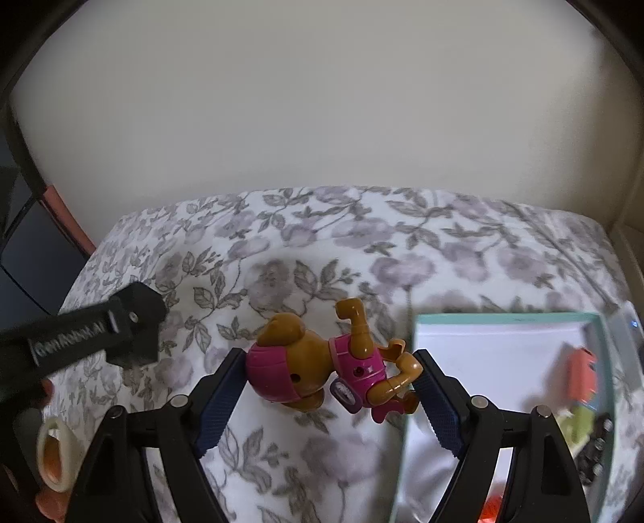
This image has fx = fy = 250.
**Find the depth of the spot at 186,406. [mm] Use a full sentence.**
Relative to the camera, the spot at 186,406 sits at a depth of 63 mm.

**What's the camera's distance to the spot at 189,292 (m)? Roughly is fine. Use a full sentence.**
From the lens, the spot at 189,292 is about 0.31 m away.

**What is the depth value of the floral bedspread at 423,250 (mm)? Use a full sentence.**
The distance between the lens and the floral bedspread at 423,250 is 276 mm.

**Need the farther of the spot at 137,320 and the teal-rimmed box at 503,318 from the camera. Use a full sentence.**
Of the pair the spot at 137,320 and the teal-rimmed box at 503,318, the one farther out is the teal-rimmed box at 503,318.

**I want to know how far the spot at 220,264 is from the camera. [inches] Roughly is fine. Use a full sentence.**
From the lens, the spot at 220,264 is about 13 in away.

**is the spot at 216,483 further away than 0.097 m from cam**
Yes.

